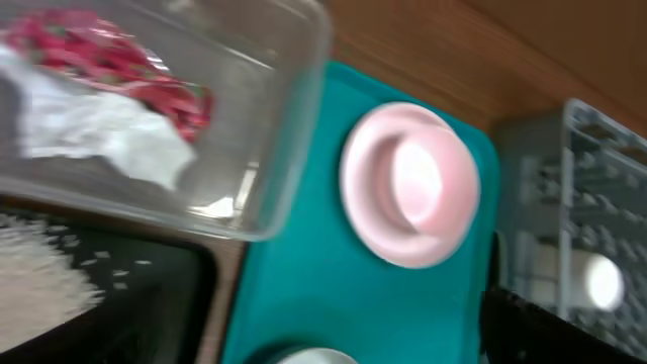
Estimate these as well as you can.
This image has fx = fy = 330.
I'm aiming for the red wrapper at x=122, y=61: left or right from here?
left
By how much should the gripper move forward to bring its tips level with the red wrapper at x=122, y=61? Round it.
19 cm
